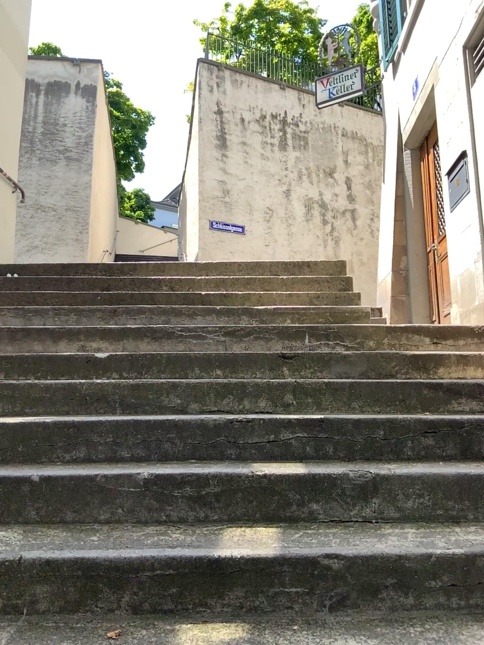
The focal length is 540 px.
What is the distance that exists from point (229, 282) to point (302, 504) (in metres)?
2.32

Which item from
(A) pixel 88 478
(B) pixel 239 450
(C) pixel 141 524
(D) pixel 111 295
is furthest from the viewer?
(D) pixel 111 295

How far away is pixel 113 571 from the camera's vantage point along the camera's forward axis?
1.46m

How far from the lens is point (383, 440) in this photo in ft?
6.95

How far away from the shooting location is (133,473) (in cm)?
184

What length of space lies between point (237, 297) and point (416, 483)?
1.98m

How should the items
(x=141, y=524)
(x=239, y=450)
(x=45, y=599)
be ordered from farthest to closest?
(x=239, y=450)
(x=141, y=524)
(x=45, y=599)

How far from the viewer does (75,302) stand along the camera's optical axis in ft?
11.6

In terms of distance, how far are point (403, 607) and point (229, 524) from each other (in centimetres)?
56

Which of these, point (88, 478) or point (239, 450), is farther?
point (239, 450)

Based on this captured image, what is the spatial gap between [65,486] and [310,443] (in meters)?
0.91

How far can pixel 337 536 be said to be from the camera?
1584 millimetres

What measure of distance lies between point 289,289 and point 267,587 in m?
2.46

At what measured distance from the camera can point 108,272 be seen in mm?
4180

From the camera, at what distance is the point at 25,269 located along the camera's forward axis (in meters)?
4.23

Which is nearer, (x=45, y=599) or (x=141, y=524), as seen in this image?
(x=45, y=599)

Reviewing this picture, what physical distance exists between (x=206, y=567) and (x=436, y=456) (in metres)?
1.02

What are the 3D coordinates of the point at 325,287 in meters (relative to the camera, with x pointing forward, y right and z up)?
(3.80, 0.58, 0.24)

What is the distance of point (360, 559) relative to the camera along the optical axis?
147 cm

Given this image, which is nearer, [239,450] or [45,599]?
[45,599]

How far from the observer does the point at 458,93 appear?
447cm

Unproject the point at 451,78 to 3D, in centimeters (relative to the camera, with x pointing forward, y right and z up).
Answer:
(464, 180, 209)

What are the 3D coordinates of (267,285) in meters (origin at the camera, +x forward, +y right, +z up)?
(3.83, 0.17, 0.26)
